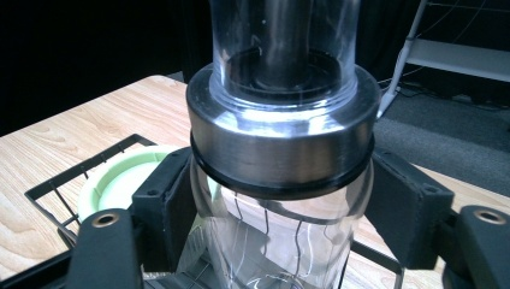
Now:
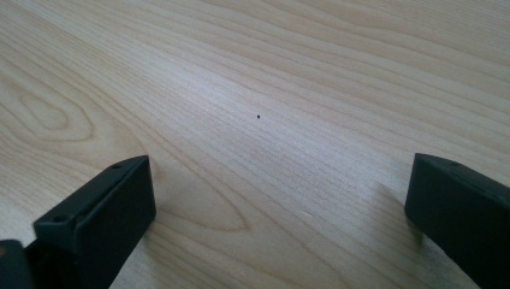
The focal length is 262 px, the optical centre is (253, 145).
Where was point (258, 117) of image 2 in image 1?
out of view
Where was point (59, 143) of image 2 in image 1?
out of view
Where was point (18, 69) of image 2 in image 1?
out of view
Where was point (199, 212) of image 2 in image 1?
out of view
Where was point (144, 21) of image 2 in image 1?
out of view
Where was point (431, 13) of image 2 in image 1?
out of view
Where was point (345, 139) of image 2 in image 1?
out of view
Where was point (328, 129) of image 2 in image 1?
out of view
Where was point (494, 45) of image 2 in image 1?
out of view
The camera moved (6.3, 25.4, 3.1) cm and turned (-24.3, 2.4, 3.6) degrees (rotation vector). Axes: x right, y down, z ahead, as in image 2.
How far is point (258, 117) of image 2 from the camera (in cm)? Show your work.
In image 1: out of view, so can't triangulate
Depth by eye ≈ 11.4 cm
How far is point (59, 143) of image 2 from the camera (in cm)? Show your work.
In image 1: out of view, so can't triangulate
Depth by eye ≈ 10.9 cm
